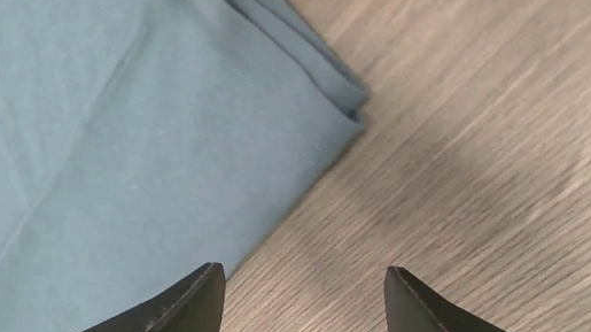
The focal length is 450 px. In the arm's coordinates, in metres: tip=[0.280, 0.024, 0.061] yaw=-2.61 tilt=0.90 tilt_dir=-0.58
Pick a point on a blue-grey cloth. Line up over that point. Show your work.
Blue-grey cloth: pixel (133, 133)
Where the gripper would land: (359, 258)
Error right in the image ≈ -0.131 m
Error up in the image ≈ 0.057 m
Image right, in the arm's axes = (cos(yaw), sin(yaw)) = (cos(-2.61), sin(-2.61)) = (-0.862, -0.507)
Image up, in the arm's axes = (-sin(yaw), cos(yaw)) = (0.507, -0.862)
Move = error right × image right + error up × image up = -0.131 × (-0.862, -0.507) + 0.057 × (0.507, -0.862) = (0.142, 0.017) m
Goal = tip + move = (0.280, 0.024) + (0.142, 0.017) = (0.422, 0.041) m
Length of the move = √(0.142² + 0.017²) = 0.143 m
Already lined up (within 0.02 m)? 0.143 ≥ 0.02, so no
